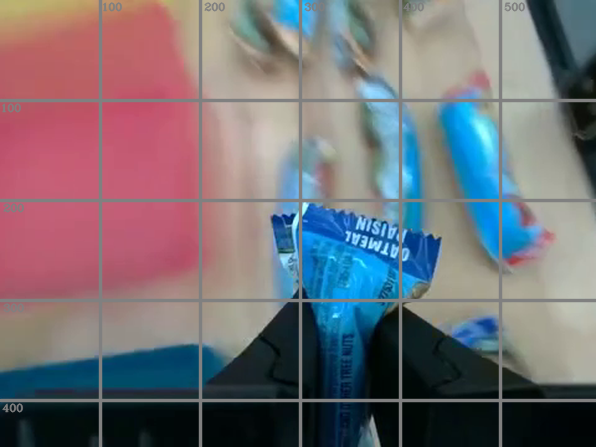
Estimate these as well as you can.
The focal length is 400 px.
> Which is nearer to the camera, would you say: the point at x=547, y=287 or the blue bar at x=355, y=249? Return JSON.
{"result": "blue bar at x=355, y=249"}
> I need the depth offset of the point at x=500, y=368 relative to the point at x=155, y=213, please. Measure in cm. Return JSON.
{"result_cm": -23.8}
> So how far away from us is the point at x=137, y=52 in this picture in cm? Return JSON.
{"result_cm": 30.8}
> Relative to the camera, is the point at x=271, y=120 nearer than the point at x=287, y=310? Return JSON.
{"result": false}
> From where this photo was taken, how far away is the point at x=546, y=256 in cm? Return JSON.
{"result_cm": 25.9}
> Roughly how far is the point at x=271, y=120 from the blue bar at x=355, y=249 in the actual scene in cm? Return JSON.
{"result_cm": 24.9}
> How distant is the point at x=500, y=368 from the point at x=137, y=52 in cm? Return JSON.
{"result_cm": 32.8}
